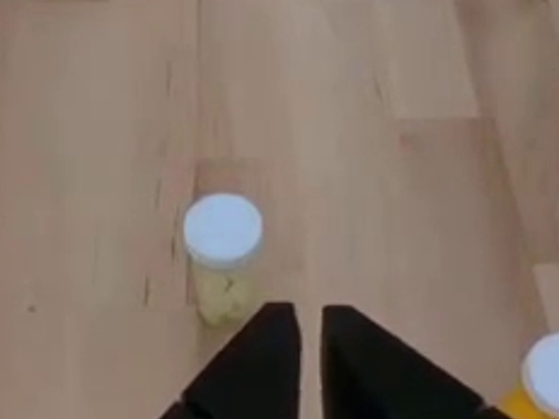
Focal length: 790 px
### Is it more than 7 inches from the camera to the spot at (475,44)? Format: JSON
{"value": true}

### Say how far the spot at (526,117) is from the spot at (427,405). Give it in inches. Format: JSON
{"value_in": 12.6}

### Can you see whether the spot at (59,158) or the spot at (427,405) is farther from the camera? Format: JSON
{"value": "spot at (59,158)"}

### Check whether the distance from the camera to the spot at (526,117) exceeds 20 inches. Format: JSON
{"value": false}

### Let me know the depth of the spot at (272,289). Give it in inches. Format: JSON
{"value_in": 12.6}

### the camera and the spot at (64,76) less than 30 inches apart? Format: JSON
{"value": true}

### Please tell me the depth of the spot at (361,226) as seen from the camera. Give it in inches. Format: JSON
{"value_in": 13.3}

